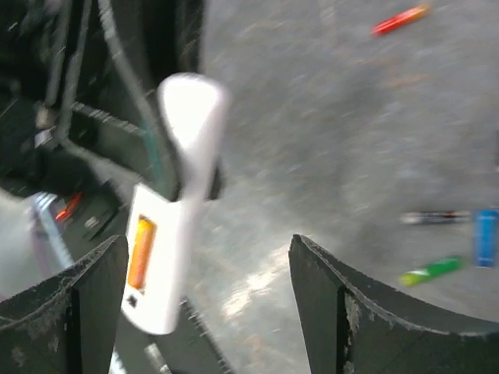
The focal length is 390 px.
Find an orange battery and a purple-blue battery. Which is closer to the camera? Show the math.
Orange battery: pixel (416, 13), depth ≈ 33.9 cm
Purple-blue battery: pixel (486, 218), depth ≈ 28.5 cm
Comparison: 28.5 < 33.9
Closer to the camera: purple-blue battery
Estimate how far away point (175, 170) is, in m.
0.175
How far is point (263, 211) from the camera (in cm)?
38.9
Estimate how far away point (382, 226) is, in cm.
32.8
